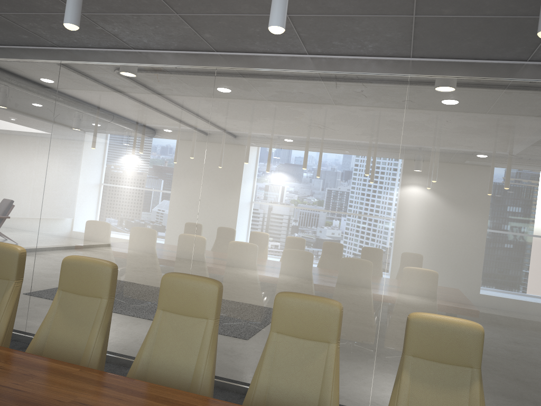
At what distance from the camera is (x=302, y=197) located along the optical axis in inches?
186

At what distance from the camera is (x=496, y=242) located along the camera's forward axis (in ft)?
13.9

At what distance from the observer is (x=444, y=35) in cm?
385

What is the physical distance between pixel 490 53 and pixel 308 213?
218cm

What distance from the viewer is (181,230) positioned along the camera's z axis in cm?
505

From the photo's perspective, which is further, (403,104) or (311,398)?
(403,104)

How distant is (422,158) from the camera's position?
14.5 ft

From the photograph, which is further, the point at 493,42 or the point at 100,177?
the point at 100,177

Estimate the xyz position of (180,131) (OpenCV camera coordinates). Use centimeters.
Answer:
(-98, -78, 511)

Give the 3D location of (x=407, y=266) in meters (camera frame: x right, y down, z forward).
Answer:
(1.29, 0.60, 4.42)

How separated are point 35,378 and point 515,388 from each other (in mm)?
3854

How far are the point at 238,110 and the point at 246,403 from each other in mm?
3066

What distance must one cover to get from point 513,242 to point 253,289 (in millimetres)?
2479

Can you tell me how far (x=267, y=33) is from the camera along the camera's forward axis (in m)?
4.30

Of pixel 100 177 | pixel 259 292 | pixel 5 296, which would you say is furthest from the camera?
pixel 100 177

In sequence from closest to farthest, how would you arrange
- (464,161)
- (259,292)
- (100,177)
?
(464,161) < (259,292) < (100,177)

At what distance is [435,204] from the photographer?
4.38 m

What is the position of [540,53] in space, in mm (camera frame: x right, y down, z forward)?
(2290, -1271, 3977)

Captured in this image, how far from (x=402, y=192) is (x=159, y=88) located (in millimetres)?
2857

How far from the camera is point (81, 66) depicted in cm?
549

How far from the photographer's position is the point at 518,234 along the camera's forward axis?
418 cm

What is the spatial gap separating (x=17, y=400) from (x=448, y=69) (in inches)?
165

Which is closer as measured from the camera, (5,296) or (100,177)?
(5,296)
